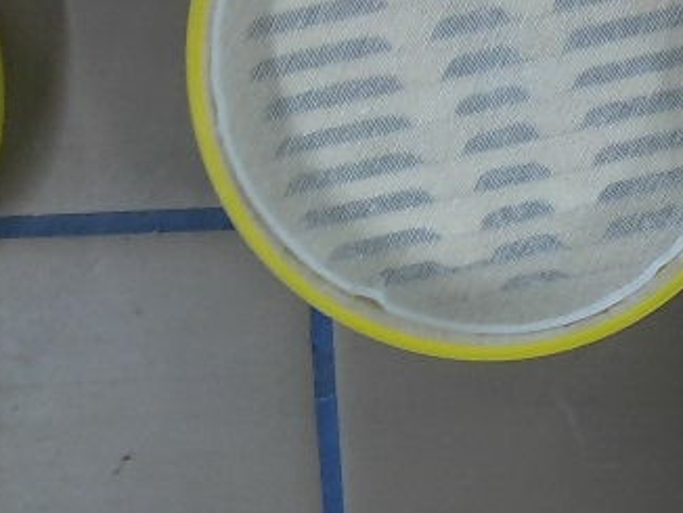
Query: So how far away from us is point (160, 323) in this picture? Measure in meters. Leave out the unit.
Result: 0.442
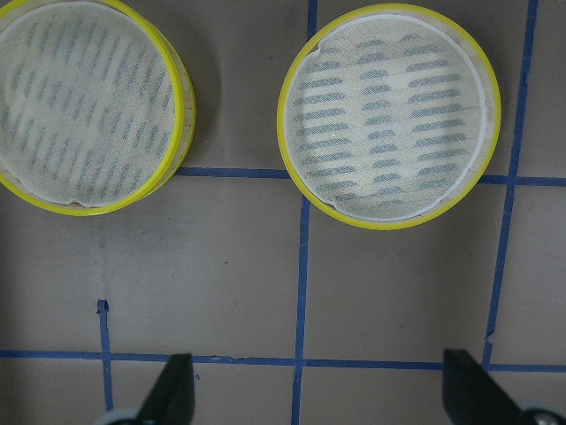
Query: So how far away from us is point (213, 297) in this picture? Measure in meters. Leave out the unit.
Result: 0.501
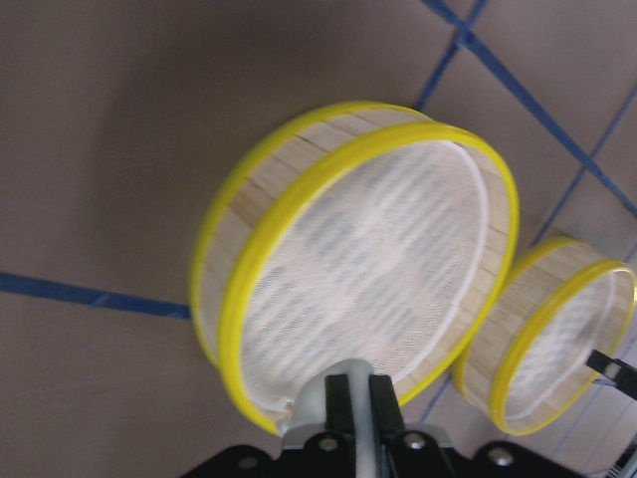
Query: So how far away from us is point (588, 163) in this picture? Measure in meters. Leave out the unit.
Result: 0.468
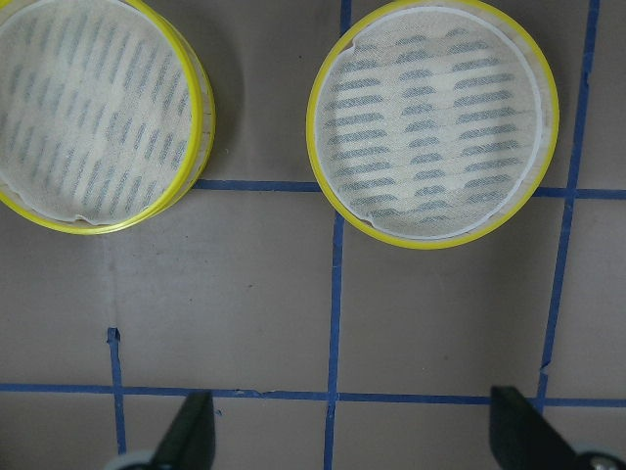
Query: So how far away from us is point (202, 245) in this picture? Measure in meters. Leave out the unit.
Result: 0.479
